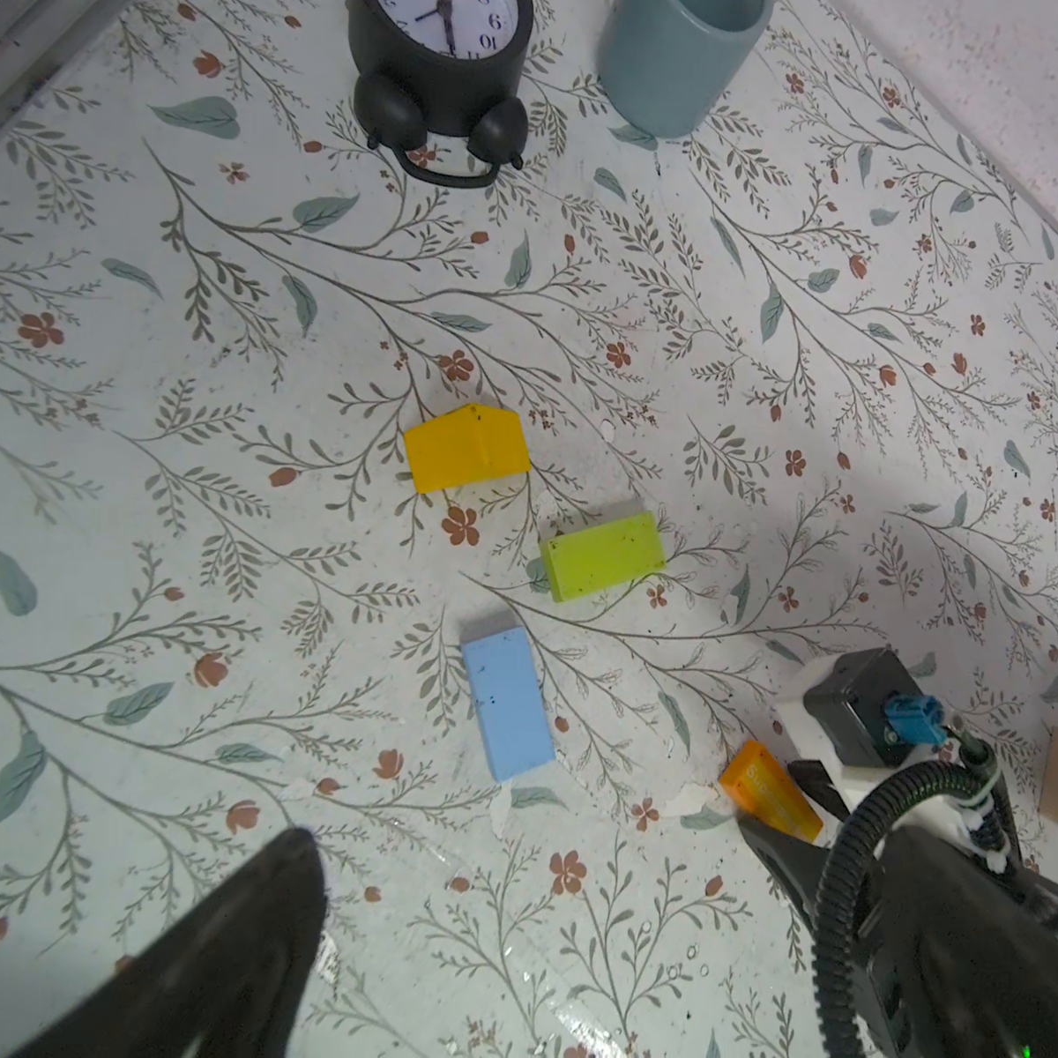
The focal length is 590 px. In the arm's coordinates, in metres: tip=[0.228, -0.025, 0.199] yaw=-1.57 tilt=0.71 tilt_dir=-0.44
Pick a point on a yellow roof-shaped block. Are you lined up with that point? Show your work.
Yellow roof-shaped block: at (466, 448)
Going straight down, the gripper lands at: (457, 712)
Gap right in the picture ≈ -0.003 m
Gap up in the picture ≈ 0.112 m
Picture right, in the arm's axes = (cos(yaw), sin(yaw)) = (cos(-1.57), sin(-1.57)) = (0.001, -1.000)
Picture up, in the arm's axes = (-sin(yaw), cos(yaw)) = (1.000, 0.001)
Move = gap right × picture right + gap up × picture up = -0.003 × (0.001, -1.000) + 0.112 × (1.000, 0.001) = (0.112, 0.003) m
New position = tip + move = (0.228, -0.025) + (0.112, 0.003) = (0.340, -0.022) m
Length of the move = √(0.112² + 0.003²) = 0.112 m
Lined up (within 0.02 m)? 0.112 ≥ 0.02, so no
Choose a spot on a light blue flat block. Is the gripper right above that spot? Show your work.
Light blue flat block: at (508, 702)
Going straight down, the gripper lands at: (457, 712)
Gap right in the picture ≈ 0.021 m
Gap up in the picture ≈ 0.005 m
Picture right, in the arm's axes = (cos(yaw), sin(yaw)) = (cos(-1.57), sin(-1.57)) = (0.001, -1.000)
Picture up, in the arm's axes = (-sin(yaw), cos(yaw)) = (1.000, 0.001)
Move = gap right × picture right + gap up × picture up = 0.021 × (0.001, -1.000) + 0.005 × (1.000, 0.001) = (0.005, -0.021) m
New position = tip + move = (0.228, -0.025) + (0.005, -0.021) = (0.233, -0.046) m
Length of the move = √(0.005² + (-0.021)²) = 0.022 m
Lined up (within 0.02 m)? 0.022 ≥ 0.02, so no
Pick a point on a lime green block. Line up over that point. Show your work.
Lime green block: at (603, 554)
Going straight down, the gripper lands at: (457, 712)
Gap right in the picture ≈ 0.067 m
Gap up in the picture ≈ 0.070 m
Picture right, in the arm's axes = (cos(yaw), sin(yaw)) = (cos(-1.57), sin(-1.57)) = (0.001, -1.000)
Picture up, in the arm's axes = (-sin(yaw), cos(yaw)) = (1.000, 0.001)
Move = gap right × picture right + gap up × picture up = 0.067 × (0.001, -1.000) + 0.070 × (1.000, 0.001) = (0.070, -0.067) m
New position = tip + move = (0.228, -0.025) + (0.070, -0.067) = (0.298, -0.092) m
Length of the move = √(0.070² + (-0.067)²) = 0.097 m
Lined up before the move (within 0.02 m)? 0.097 ≥ 0.02, so no
